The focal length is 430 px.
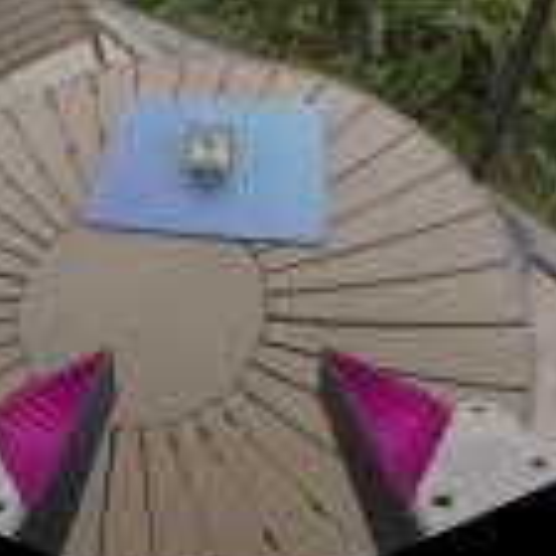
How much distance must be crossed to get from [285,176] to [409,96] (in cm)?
129.5

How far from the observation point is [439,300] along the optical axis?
1.363 feet

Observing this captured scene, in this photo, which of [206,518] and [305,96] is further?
[305,96]

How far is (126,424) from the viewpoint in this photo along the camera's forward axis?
34.5 centimetres

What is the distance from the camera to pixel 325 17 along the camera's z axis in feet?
5.177

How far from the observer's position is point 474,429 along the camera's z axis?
101 mm

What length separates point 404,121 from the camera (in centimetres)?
54.0

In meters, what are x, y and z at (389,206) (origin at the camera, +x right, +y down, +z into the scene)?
(0.126, -0.076, 0.469)

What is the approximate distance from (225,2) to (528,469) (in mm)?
2281

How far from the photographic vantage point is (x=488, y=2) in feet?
3.599

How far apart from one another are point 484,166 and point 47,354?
38.74 inches

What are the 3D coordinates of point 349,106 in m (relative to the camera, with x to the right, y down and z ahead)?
(0.102, -0.225, 0.547)

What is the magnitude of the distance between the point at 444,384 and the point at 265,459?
0.171 meters

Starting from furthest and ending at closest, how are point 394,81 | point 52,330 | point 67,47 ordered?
point 394,81, point 67,47, point 52,330

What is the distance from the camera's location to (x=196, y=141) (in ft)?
1.484

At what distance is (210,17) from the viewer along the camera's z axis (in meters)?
1.879

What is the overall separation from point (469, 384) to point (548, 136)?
1344mm

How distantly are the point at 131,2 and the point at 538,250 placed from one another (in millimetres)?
2384

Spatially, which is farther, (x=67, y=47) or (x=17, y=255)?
(x=67, y=47)

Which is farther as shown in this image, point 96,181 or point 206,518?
point 96,181

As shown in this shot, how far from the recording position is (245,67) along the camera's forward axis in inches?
22.83

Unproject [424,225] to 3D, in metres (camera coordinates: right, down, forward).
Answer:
(0.162, -0.051, 0.458)

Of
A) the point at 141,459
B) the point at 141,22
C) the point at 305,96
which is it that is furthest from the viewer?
the point at 141,22
